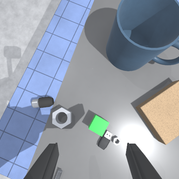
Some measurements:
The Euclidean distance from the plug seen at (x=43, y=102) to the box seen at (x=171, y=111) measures 0.227 m.
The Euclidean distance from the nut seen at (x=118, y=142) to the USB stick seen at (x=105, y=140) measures 0.026 m.
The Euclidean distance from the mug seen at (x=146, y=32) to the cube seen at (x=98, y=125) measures 0.201 m.
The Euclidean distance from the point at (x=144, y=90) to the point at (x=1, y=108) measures 1.090 m.
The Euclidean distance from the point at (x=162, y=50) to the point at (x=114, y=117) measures 0.137 m.
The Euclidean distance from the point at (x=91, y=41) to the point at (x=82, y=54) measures 0.035 m.
